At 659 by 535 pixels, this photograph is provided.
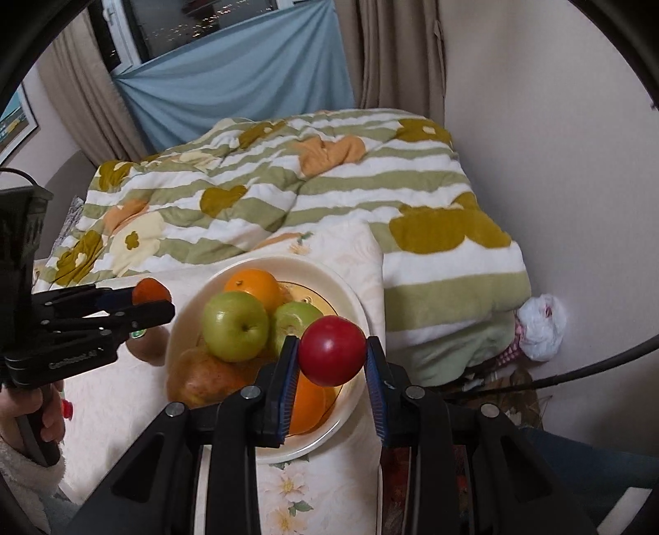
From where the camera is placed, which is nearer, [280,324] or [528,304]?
[280,324]

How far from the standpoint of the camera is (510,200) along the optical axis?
596 mm

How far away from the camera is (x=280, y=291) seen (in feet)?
0.758

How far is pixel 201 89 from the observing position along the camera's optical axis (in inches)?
37.92

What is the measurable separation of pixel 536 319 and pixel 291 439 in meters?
0.579

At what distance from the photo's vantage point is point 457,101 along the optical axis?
74.0 cm

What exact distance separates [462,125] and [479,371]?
0.922m

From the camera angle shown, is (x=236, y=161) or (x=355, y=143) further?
(x=236, y=161)

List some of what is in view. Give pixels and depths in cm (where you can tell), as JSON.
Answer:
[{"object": "striped quilt", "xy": [329, 185], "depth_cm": 66.6}, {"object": "cable", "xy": [577, 375]}, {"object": "red fruit", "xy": [331, 350], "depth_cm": 10.4}, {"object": "brownish fruit", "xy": [205, 378], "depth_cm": 15.5}, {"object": "brown kiwi", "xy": [144, 350], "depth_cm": 22.3}, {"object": "floral tablecloth", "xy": [288, 485], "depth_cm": 16.4}]

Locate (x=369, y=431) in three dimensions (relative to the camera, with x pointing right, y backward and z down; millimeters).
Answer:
(31, -174, 119)

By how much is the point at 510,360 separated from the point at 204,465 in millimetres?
749

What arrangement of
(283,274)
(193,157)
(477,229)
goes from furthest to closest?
(193,157), (477,229), (283,274)

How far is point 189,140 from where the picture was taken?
1218 mm

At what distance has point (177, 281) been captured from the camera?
12.14 inches

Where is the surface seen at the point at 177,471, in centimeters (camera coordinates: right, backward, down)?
(-3.7, -4.0, 4.7)

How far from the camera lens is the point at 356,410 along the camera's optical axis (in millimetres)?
186

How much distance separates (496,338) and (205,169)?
1073mm

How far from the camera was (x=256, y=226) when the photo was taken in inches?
21.62
